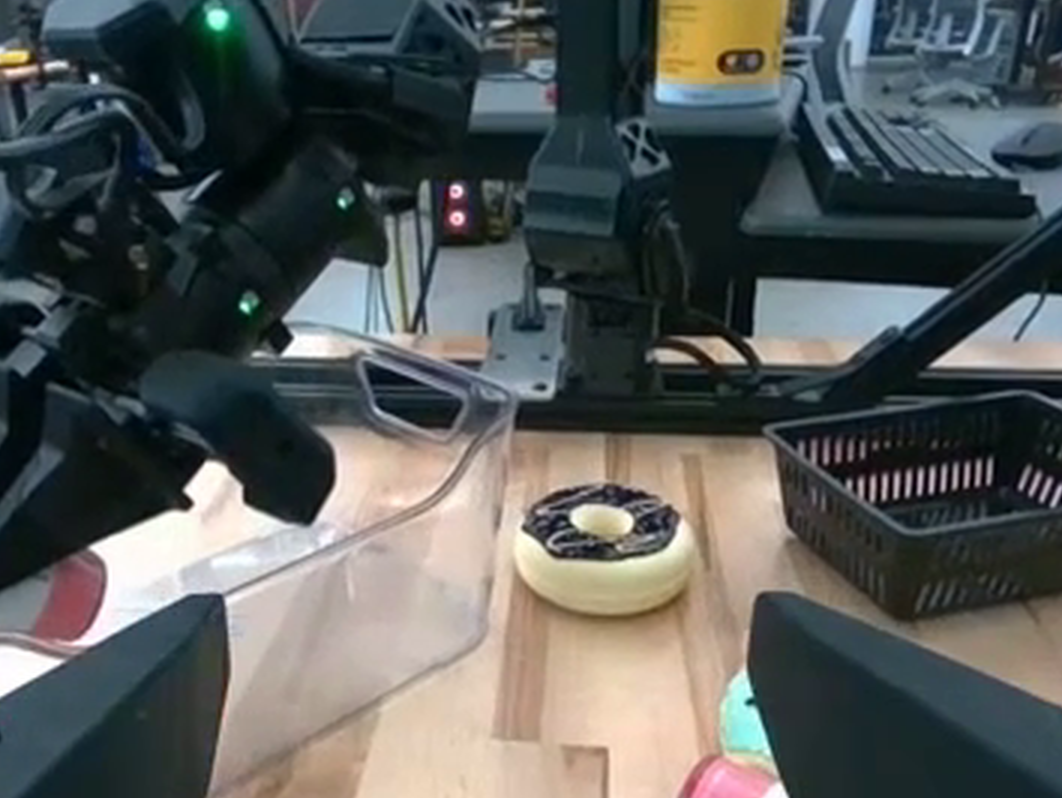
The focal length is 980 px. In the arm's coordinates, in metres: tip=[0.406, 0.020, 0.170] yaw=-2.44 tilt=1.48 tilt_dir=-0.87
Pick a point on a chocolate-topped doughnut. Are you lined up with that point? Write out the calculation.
Chocolate-topped doughnut: pixel (553, 526)
Where the gripper would land if lowered straight down: below the image
Error right in the image: about 0.052 m
Error up in the image: about 0.305 m
Image right, in the arm's axes = (cos(yaw), sin(yaw)) = (cos(-2.44), sin(-2.44)) = (-0.764, -0.645)
Image up, in the arm's axes = (-sin(yaw), cos(yaw)) = (0.645, -0.764)
Move = error right * image right + error up * image up = 0.052 * (-0.764, -0.645) + 0.305 * (0.645, -0.764) = (0.157, -0.267) m
New position = tip + move = (0.406, 0.020) + (0.157, -0.267) = (0.563, -0.247) m
Distance to move = sqrt(0.157^2 + (-0.267)^2) = 0.310 m
Lined up (within 0.02 m)? 0.310 >= 0.02, so no
